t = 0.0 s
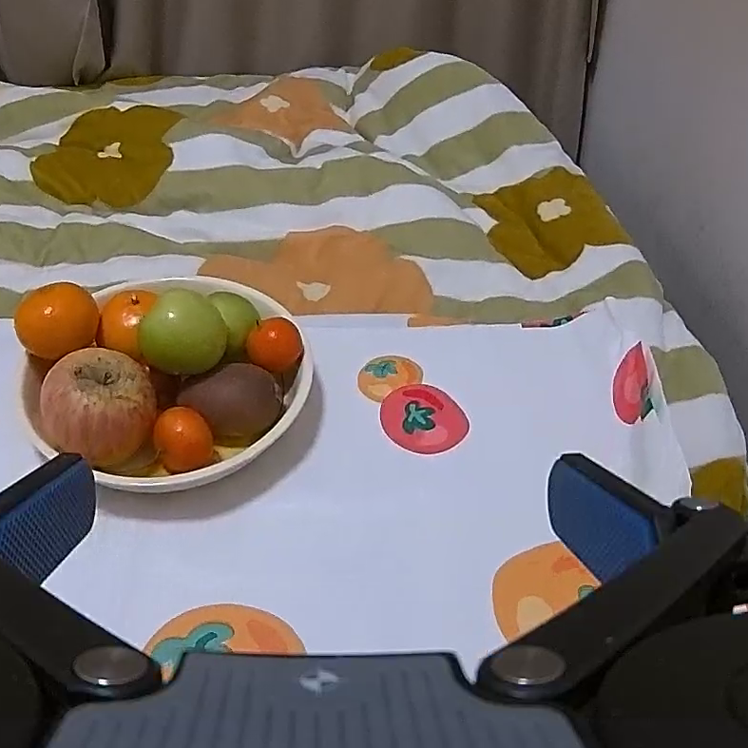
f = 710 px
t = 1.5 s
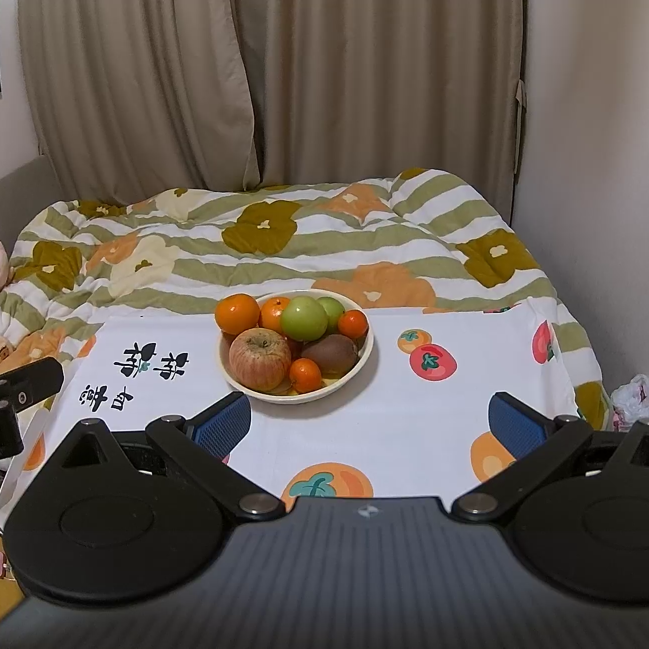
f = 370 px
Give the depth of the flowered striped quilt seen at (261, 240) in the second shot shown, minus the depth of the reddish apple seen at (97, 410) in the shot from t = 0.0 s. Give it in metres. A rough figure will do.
0.67 meters.
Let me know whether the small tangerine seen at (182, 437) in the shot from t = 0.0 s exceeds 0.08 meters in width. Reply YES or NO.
NO.
